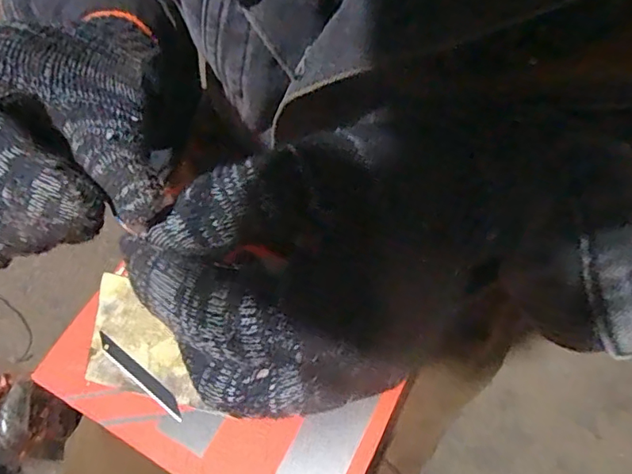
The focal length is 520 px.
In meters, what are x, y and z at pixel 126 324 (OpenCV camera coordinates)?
(-0.128, 0.059, 0.338)

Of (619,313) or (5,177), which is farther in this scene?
(619,313)

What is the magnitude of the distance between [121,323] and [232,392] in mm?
218

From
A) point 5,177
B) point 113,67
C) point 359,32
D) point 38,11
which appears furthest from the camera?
point 38,11

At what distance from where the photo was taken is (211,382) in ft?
0.49

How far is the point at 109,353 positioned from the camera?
1.077 ft

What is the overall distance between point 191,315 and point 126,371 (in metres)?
0.21

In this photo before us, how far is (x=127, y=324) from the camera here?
0.34m

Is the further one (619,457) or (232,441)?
(619,457)

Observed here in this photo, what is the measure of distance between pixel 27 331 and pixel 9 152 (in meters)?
0.76

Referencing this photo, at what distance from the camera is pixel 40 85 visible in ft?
0.55

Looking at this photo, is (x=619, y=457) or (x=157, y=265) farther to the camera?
(x=619, y=457)

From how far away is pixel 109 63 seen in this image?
0.19 m

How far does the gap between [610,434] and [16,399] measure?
2.429ft

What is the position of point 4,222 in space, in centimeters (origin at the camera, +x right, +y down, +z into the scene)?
(-9.7, -0.5, 15.3)

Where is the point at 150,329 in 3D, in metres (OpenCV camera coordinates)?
(-0.111, 0.061, 0.337)

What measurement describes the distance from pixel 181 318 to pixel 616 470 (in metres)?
0.73

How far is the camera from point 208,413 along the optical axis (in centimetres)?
31.0

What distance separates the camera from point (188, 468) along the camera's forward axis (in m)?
0.29

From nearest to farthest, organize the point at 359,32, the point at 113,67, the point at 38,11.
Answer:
the point at 113,67
the point at 359,32
the point at 38,11

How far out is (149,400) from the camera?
0.31 meters

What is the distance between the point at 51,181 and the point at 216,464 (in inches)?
8.37

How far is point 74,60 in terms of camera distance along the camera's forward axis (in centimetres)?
18.0
